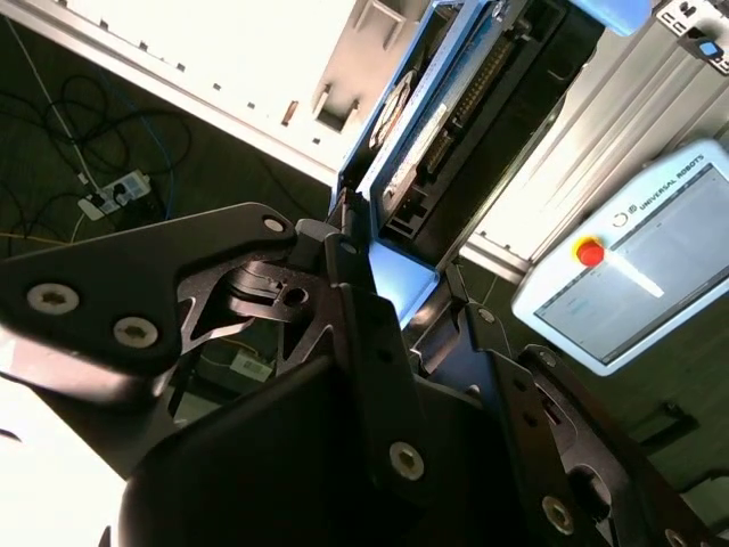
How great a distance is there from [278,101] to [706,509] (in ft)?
9.581

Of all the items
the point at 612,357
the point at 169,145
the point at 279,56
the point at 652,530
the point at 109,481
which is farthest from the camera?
the point at 169,145

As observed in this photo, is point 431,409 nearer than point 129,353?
No

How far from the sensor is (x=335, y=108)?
0.487 metres

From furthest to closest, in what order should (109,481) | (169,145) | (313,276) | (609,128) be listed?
(169,145)
(609,128)
(313,276)
(109,481)

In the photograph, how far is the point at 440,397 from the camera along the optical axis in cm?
9.0

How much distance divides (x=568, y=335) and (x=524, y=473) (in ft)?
1.996

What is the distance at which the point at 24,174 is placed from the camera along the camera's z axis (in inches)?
53.17

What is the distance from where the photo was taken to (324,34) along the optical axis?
0.456 meters

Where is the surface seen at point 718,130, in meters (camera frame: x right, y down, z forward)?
(0.408, -0.162, 0.512)

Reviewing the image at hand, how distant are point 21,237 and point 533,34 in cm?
179.0

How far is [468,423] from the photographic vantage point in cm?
8.8

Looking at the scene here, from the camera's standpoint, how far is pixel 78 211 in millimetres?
1415

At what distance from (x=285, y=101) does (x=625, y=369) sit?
6.117 feet

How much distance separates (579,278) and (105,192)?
1.351m

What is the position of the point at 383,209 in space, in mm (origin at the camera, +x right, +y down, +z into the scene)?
(6, -19, 142)

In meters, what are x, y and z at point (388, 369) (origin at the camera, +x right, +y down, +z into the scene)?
(0.005, 0.018, 0.082)

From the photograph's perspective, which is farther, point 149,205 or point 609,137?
point 149,205

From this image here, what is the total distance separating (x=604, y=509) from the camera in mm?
95

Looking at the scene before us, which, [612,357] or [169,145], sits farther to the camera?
[169,145]

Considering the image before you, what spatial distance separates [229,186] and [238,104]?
94.4 cm

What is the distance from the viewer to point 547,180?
54.1 cm

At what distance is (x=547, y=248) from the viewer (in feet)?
1.932
